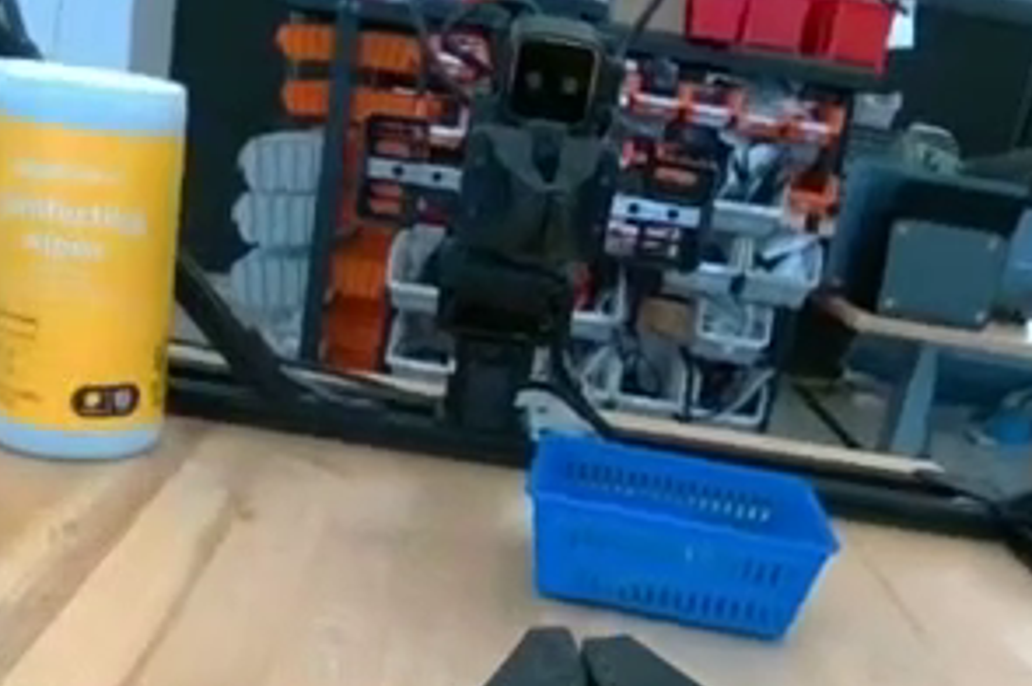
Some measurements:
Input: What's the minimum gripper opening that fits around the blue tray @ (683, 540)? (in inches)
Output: roughly 5.3in
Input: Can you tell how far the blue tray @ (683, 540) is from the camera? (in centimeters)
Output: roughly 53.3cm
